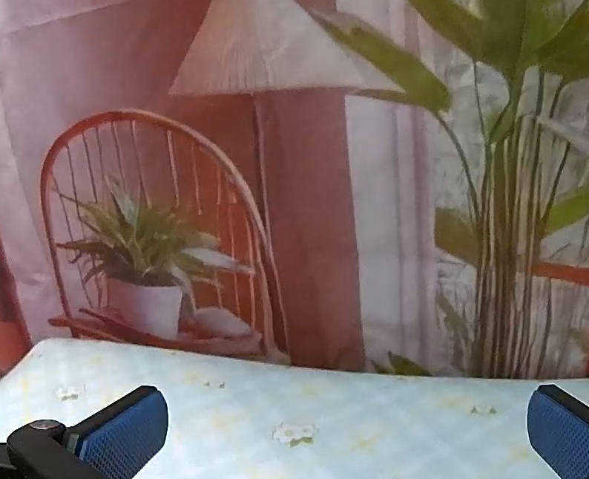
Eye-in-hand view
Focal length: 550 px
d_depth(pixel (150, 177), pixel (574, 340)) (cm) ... 15.0
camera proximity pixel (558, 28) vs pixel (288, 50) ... pixel (558, 28)
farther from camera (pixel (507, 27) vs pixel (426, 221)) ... pixel (426, 221)
